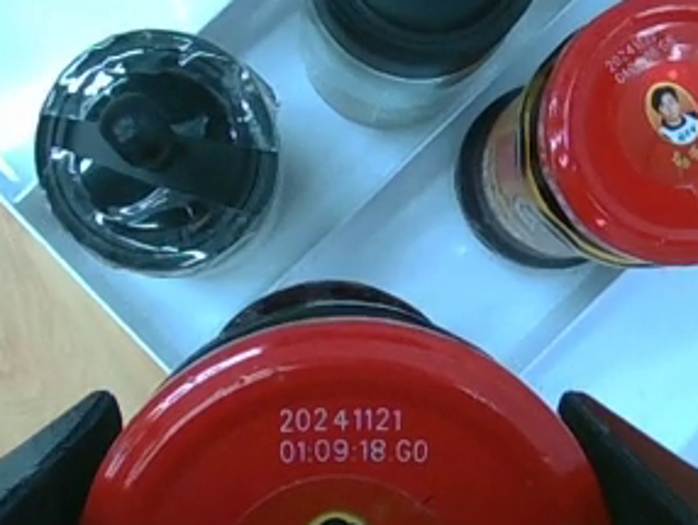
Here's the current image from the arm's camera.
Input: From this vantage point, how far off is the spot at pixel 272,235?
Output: 0.351 m.
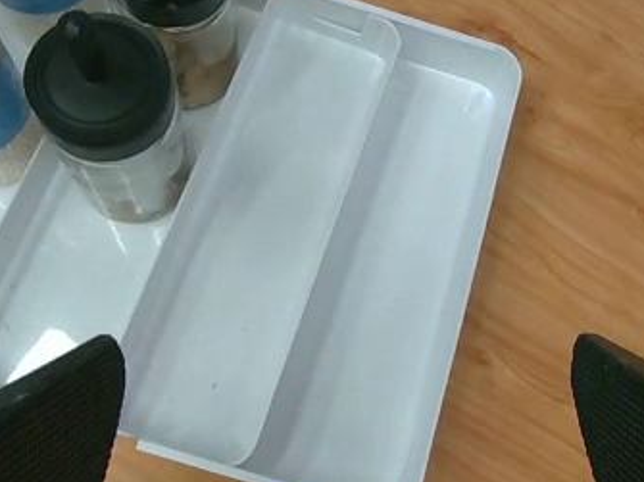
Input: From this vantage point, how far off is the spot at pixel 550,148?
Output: 0.458 m.
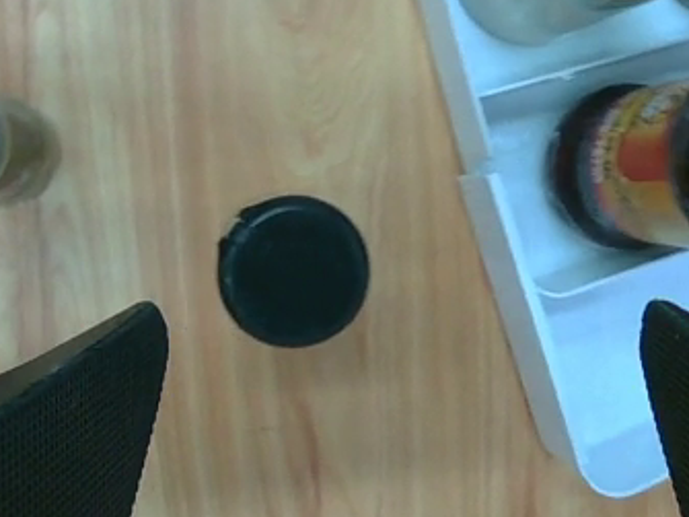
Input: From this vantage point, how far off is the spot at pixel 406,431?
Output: 0.331 m.
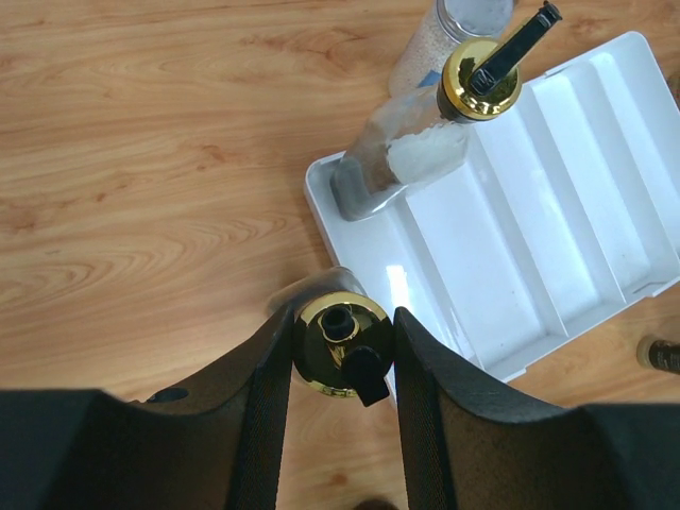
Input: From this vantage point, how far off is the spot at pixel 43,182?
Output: 0.381 m.
